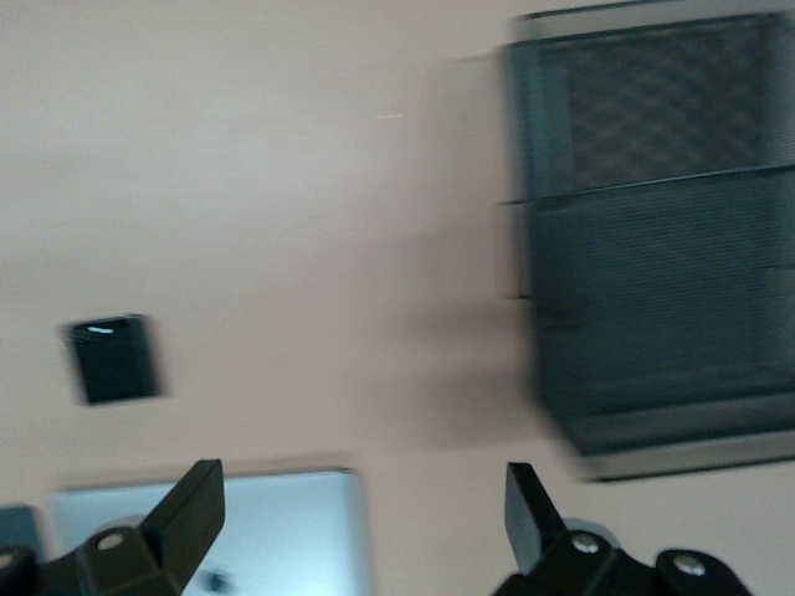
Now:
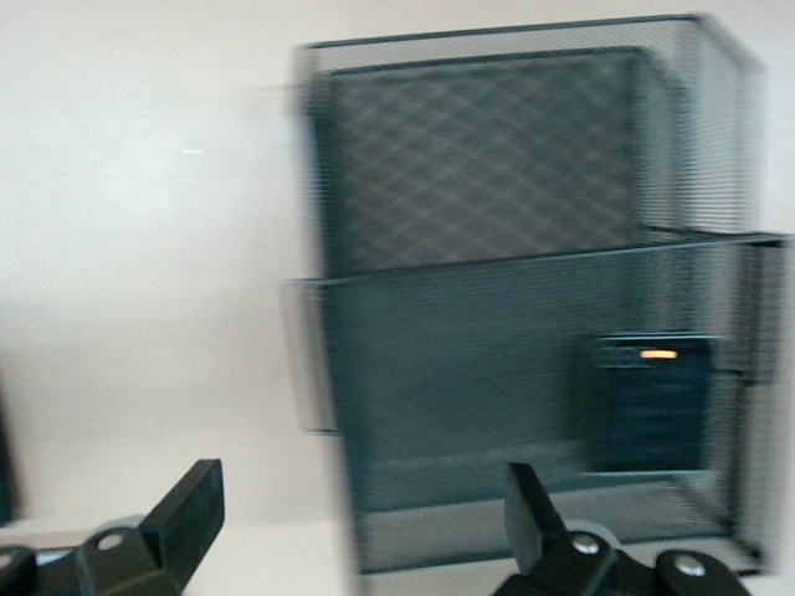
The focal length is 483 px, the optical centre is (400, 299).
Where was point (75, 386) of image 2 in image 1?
[281, 326]
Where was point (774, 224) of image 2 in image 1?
out of view
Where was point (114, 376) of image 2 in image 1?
[316, 316]
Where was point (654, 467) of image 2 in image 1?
out of view
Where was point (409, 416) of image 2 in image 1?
[575, 344]
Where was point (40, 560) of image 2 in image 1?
[246, 484]
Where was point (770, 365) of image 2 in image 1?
out of view
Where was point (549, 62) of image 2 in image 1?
[700, 26]
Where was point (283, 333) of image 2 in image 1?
[465, 273]
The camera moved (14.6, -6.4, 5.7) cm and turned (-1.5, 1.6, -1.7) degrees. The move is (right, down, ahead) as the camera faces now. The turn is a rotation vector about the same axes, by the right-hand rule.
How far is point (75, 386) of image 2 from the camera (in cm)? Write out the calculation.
In image 1: (281, 326)
Lens distortion: small
With the camera's turn undone = (281, 326) rotated by (1.5, -1.6, 1.7) degrees = (266, 310)
Shift in x = 266 - 75 = 191 px
Pixels from centre = 266 - 400 = -134 px
Depth = (focal length * move right - pixels from centre * move ahead) / shift = (483 * 14.6 - (-134) * 5.7) / 191 = (7051.8 - (-763.8)) / 191 = 7815.6 / 191 = 40.9 cm
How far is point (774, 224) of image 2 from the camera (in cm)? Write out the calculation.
In image 1: out of view, so can't triangulate
Depth ≈ 39.2 cm
